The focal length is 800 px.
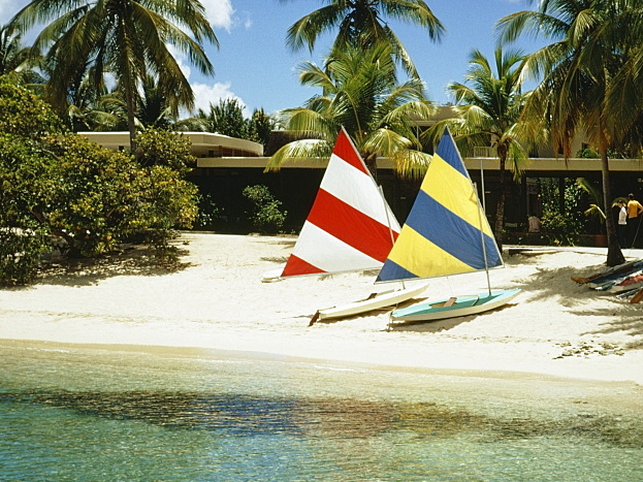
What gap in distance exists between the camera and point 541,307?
17074 millimetres

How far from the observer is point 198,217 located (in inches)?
1227

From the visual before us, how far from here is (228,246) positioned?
26787 mm

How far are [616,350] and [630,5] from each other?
27.2 ft

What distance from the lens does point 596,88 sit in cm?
1939

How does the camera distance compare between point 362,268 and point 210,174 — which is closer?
point 362,268

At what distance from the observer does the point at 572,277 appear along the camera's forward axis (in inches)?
754

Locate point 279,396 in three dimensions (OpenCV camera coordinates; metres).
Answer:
(-0.64, 2.36, 12.04)

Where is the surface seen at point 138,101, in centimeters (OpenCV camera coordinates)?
(-666, -508, 2933)

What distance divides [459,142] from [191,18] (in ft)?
33.1

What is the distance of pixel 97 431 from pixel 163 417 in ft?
3.20

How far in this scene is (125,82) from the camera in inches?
1052

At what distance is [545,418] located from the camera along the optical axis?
1065 cm

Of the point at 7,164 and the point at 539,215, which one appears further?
the point at 539,215

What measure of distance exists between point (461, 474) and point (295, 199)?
75.7ft

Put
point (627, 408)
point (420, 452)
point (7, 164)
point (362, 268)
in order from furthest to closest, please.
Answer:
point (7, 164)
point (362, 268)
point (627, 408)
point (420, 452)

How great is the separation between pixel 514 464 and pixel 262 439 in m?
3.08

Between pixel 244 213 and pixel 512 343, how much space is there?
17.5m

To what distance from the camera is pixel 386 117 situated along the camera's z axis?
24054 millimetres

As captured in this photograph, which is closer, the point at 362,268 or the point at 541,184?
the point at 362,268

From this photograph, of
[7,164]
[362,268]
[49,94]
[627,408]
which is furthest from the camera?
[49,94]

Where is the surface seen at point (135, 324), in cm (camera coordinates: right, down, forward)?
(-425, 192, 1827)

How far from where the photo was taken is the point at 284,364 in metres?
14.3
